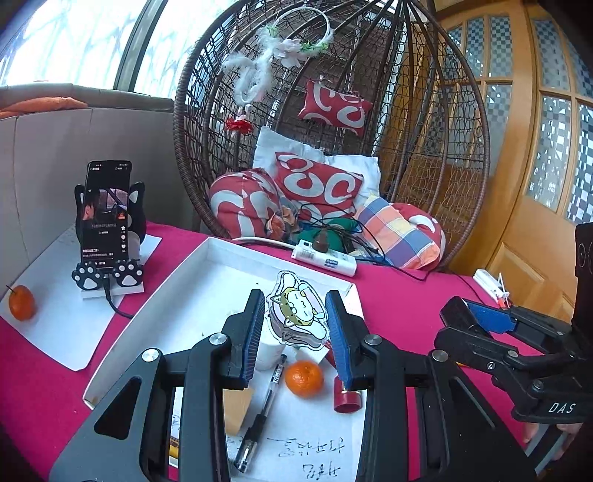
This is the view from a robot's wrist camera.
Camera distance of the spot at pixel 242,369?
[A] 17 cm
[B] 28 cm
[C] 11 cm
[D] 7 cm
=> D
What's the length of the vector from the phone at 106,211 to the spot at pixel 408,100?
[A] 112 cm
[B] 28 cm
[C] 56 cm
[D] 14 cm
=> A
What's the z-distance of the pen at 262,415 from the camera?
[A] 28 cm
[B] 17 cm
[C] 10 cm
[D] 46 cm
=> B
